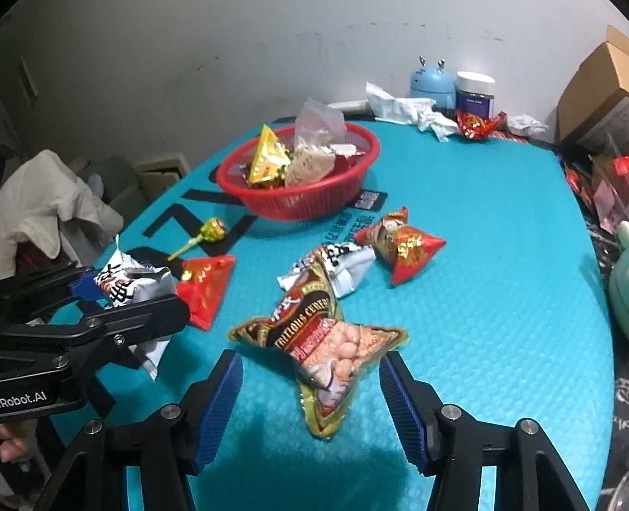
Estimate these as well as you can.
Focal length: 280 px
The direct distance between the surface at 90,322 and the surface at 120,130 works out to 1224 millimetres.
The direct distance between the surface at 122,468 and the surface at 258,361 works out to 141 millimetres.
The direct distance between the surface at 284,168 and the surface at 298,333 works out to 193 millimetres.
